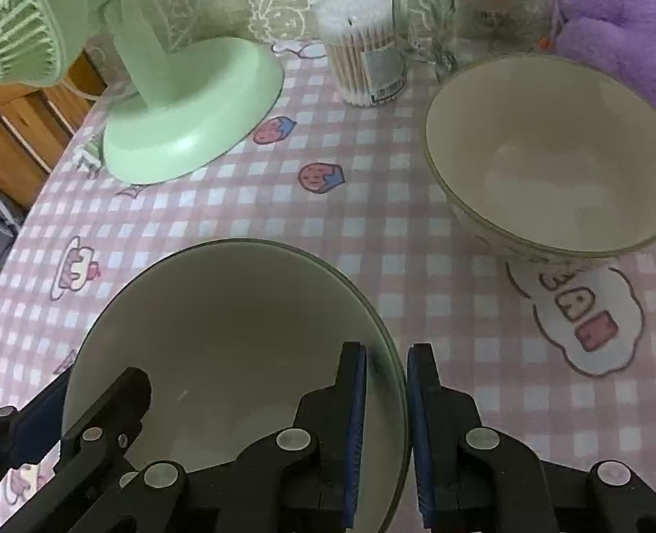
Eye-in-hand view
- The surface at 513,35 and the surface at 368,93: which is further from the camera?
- the surface at 368,93
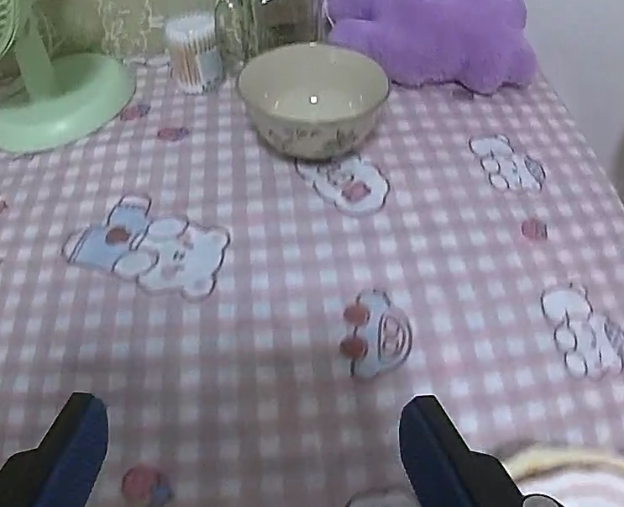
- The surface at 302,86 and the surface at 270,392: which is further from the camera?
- the surface at 302,86
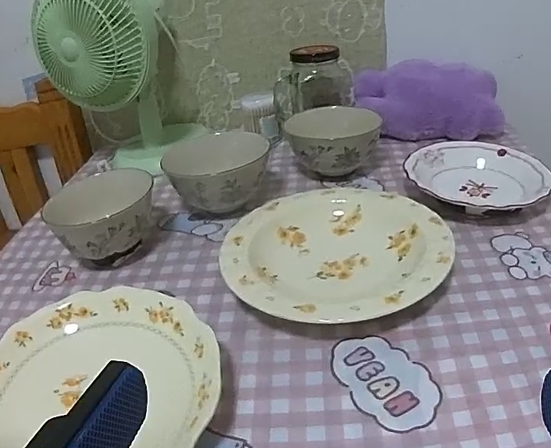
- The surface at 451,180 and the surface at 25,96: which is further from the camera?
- the surface at 25,96
